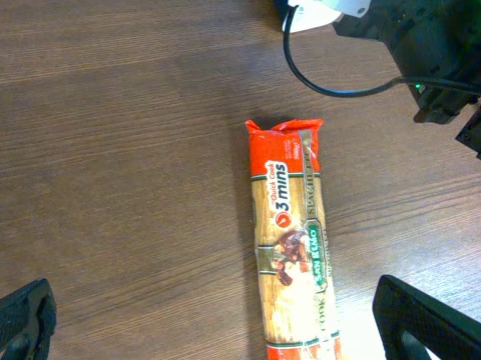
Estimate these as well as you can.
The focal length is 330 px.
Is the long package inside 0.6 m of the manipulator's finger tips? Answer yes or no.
Yes
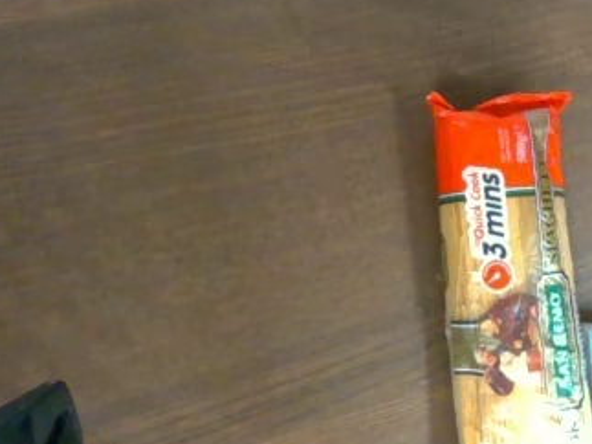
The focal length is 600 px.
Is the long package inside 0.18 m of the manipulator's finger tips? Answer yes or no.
No
